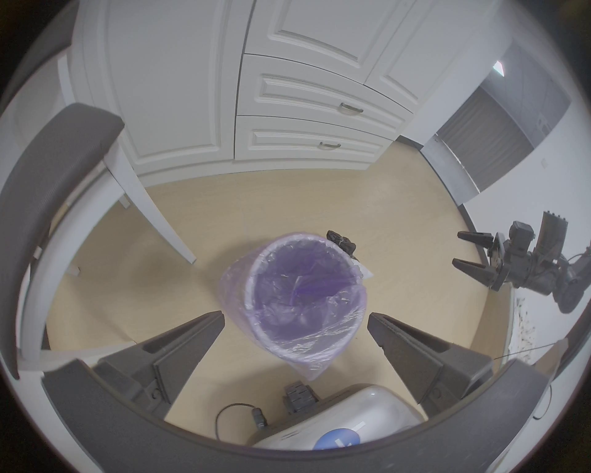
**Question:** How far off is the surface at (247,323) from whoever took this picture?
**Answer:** ~22.4 centimeters

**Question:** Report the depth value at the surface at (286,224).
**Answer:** ~59.7 centimeters

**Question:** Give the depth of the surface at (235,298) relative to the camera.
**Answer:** ~23.3 centimeters

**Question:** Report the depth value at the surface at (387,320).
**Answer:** ~7.0 centimeters

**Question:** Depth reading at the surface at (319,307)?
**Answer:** ~29.7 centimeters

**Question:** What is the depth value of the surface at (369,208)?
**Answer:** ~79.1 centimeters

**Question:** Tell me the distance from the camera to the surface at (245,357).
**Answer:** ~37.7 centimeters

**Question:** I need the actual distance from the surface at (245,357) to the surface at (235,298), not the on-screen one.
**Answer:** ~28.9 centimeters

